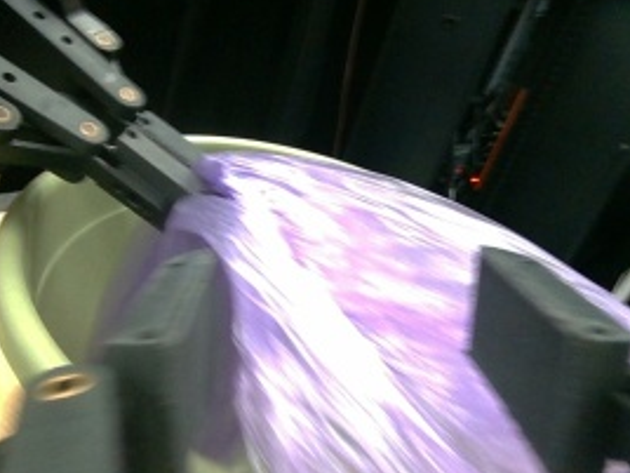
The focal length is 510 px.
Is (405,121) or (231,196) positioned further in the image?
(405,121)

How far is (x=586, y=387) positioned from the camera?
0.07 m

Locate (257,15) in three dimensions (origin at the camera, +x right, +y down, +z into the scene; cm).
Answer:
(-16.4, -62.4, 144.7)

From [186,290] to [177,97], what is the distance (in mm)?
1465

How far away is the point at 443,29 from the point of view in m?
1.52

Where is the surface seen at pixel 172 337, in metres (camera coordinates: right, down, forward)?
(-0.019, 0.013, 0.067)

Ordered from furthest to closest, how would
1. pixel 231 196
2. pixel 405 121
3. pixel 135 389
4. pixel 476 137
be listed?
pixel 476 137 → pixel 405 121 → pixel 231 196 → pixel 135 389

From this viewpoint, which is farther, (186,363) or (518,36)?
(518,36)

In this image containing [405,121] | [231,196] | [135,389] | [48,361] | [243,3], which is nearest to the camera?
[135,389]

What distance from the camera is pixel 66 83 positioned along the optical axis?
0.16 metres

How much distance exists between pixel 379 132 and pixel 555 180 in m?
0.62

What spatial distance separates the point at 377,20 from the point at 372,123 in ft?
1.04

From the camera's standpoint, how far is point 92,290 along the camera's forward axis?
224 millimetres

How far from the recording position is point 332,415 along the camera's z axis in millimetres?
90

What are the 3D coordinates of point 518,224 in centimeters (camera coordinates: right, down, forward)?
(75.1, -4.3, 191.2)

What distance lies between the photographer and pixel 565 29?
1.82 m

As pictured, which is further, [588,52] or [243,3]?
[588,52]

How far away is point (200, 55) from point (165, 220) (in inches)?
54.52

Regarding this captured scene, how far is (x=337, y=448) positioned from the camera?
0.09 metres

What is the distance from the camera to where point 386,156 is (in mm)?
1718

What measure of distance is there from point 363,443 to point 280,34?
5.144 ft

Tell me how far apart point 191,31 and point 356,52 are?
507mm

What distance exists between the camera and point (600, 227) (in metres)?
1.66
